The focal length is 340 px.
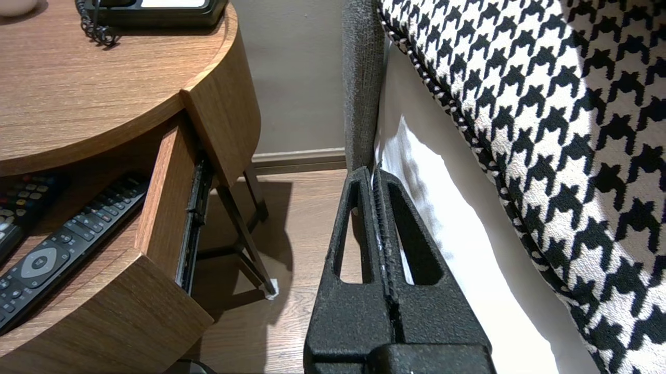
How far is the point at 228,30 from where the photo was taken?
1.408ft

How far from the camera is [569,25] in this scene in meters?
0.21

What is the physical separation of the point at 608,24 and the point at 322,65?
64.9 cm

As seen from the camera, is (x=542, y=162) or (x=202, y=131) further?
(x=202, y=131)

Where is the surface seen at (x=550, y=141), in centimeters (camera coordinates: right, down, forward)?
(12.9, -2.8, 19.9)

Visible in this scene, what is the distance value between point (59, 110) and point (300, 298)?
62.9 centimetres

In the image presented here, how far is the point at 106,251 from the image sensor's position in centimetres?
33.4

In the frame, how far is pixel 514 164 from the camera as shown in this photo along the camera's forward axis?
0.22m

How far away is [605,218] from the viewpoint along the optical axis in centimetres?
17.0

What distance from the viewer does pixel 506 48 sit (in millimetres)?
239

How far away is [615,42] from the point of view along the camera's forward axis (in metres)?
0.20

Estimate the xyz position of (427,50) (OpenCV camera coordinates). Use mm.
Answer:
(84, -125, 302)

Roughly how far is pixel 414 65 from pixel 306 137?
657mm

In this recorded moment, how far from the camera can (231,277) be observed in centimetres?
85.6

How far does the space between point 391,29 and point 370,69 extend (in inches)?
2.65

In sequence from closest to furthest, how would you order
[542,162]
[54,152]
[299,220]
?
[542,162], [54,152], [299,220]

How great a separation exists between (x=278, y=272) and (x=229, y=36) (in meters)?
0.60

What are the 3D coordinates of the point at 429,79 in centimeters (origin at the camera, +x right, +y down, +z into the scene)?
(8.6, -10.0, 30.6)

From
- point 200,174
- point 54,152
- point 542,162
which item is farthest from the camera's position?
point 200,174

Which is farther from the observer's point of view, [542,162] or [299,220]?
[299,220]

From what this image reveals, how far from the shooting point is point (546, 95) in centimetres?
20.9

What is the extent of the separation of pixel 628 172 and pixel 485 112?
0.325ft

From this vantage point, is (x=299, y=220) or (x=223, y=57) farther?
(x=299, y=220)
